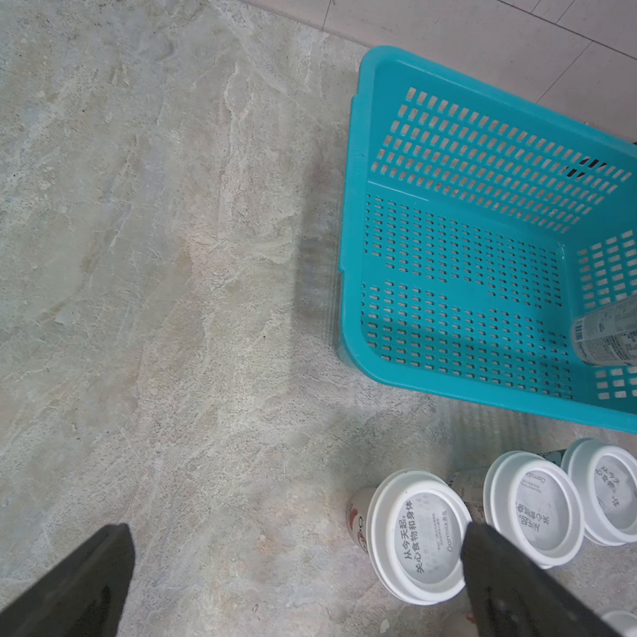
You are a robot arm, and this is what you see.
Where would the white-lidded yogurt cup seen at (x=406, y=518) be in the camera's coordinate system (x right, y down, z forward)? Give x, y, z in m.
0.067, 0.110, 0.225
